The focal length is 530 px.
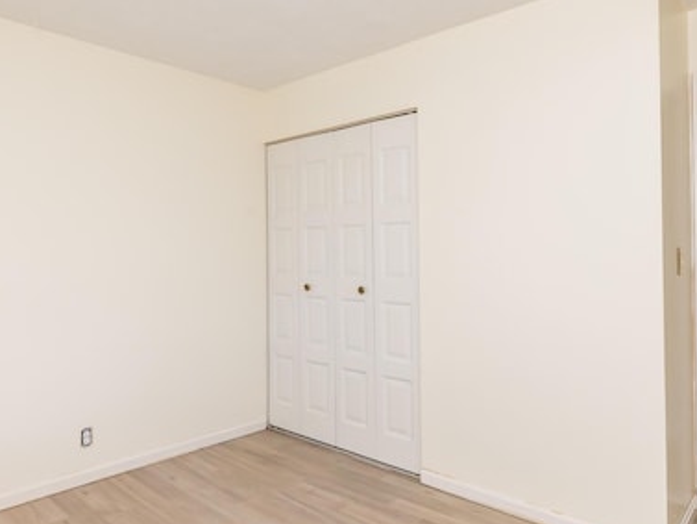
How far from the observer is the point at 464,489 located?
3026 mm

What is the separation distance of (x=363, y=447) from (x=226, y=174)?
2.09 meters

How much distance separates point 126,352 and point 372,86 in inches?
89.1

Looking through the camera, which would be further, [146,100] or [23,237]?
[146,100]

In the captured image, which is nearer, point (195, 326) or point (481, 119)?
point (481, 119)

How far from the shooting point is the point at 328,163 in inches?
145

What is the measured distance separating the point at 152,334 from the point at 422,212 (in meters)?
1.85

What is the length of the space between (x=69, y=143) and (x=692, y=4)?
11.0 feet

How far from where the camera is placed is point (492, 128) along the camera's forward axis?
291 centimetres

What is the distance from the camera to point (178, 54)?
319 centimetres

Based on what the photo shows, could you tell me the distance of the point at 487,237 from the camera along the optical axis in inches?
116

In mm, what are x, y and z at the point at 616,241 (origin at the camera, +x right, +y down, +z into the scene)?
(1171, -95, 2564)

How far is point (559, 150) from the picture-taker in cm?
270

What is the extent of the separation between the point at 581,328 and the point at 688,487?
1.05m

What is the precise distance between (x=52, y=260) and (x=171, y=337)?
0.94 metres

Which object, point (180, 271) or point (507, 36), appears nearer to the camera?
point (507, 36)

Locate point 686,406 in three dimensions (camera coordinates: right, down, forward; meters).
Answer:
(1.64, 0.71, 2.92)

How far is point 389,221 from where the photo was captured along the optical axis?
337 centimetres

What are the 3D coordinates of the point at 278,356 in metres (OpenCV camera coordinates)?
(-0.55, 0.71, 4.04)

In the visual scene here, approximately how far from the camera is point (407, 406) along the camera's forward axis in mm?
3323

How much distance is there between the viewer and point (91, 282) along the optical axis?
298 centimetres
